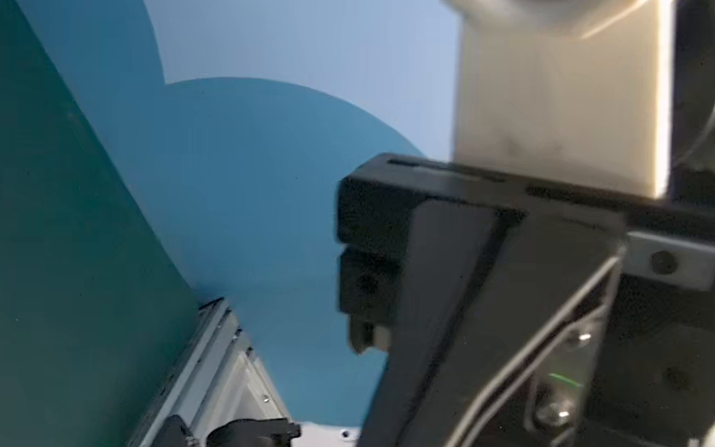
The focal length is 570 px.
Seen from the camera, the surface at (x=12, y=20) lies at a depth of 549mm.
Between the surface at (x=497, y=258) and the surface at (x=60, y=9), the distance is 636mm.
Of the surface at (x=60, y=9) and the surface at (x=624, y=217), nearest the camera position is the surface at (x=624, y=217).
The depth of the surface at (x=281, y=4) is 613mm.
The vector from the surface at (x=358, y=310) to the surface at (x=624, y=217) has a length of 73mm.
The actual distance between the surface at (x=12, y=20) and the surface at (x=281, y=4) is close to 270mm.
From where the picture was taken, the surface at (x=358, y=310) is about 174mm away.
